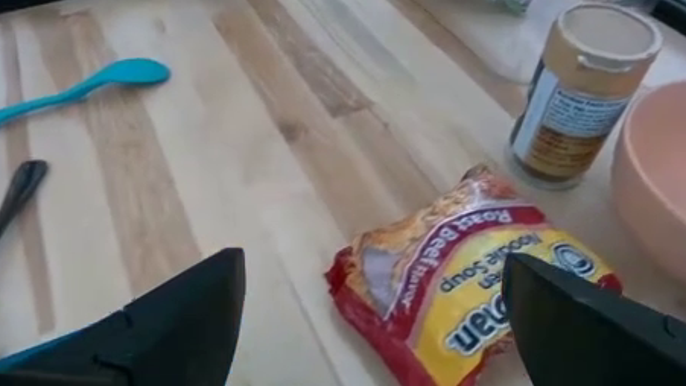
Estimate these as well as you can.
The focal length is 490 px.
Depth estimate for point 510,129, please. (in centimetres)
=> 39.3 centimetres.
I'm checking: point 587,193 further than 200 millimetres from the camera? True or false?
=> True.
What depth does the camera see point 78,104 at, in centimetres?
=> 40.0 centimetres.
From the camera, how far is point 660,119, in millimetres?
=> 322 millimetres.
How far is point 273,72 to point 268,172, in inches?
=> 4.7 inches.
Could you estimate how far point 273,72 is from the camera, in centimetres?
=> 43.3 centimetres.
